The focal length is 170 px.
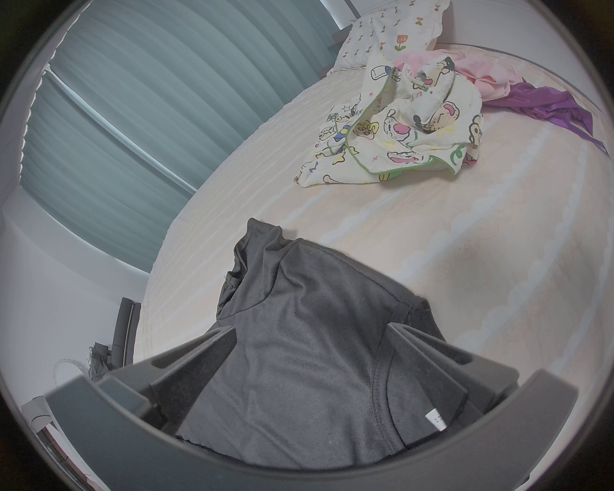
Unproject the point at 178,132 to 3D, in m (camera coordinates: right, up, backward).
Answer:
(-0.983, 0.872, -0.917)

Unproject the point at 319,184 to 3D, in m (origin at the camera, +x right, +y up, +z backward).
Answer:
(0.020, 0.094, -0.246)

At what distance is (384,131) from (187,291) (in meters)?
0.501

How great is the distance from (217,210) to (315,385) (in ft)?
1.667

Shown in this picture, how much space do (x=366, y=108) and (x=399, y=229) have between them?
0.531 feet

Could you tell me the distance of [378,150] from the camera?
15.8 cm

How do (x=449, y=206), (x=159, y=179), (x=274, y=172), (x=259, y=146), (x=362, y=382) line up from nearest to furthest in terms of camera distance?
(x=362, y=382)
(x=449, y=206)
(x=274, y=172)
(x=259, y=146)
(x=159, y=179)

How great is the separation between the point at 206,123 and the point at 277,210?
4.289 feet

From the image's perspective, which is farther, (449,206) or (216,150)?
(216,150)

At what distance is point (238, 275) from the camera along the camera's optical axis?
0.237 metres

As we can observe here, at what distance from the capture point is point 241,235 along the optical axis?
1.016 feet

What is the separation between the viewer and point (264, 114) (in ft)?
3.449

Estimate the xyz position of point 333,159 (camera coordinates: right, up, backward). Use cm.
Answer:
(3.7, 11.9, -21.1)

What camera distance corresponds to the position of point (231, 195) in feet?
1.525

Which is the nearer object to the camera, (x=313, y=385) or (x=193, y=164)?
(x=313, y=385)

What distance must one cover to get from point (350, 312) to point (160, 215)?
1963 millimetres

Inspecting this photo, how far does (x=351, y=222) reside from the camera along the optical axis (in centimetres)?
18.2

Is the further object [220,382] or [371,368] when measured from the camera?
[220,382]

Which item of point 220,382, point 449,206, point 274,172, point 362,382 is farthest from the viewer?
point 274,172

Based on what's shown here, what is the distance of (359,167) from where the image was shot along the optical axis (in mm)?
186

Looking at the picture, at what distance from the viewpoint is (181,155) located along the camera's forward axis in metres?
1.046

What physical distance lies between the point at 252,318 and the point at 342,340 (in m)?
0.117

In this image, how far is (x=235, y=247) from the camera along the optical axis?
263 millimetres
